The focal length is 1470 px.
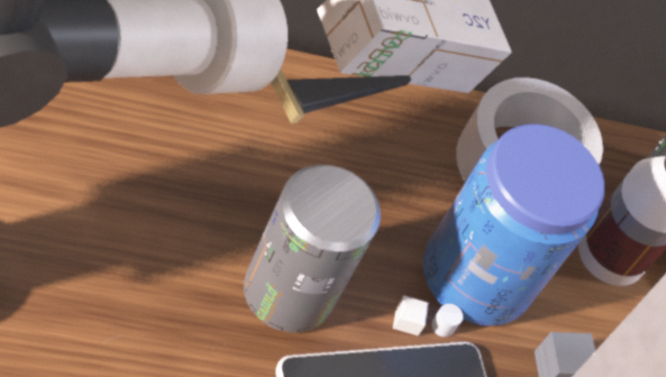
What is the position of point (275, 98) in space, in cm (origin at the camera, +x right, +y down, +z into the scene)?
(-4.4, -7.0, 113.8)

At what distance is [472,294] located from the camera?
1041mm

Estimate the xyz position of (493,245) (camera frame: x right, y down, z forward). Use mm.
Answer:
(108, 38, 992)

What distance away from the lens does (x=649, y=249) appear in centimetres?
108.3

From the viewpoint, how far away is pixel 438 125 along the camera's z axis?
45.95 inches

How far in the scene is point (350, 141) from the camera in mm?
1135

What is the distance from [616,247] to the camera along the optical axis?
109.4 cm

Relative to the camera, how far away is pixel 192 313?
1019 millimetres

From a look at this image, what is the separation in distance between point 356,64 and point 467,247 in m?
0.149

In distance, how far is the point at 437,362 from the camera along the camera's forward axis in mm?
1039

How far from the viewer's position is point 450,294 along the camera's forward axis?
105.5cm

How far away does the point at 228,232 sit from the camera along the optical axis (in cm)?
106.2

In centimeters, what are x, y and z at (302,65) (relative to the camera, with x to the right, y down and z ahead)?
(-2.4, -9.7, 116.3)
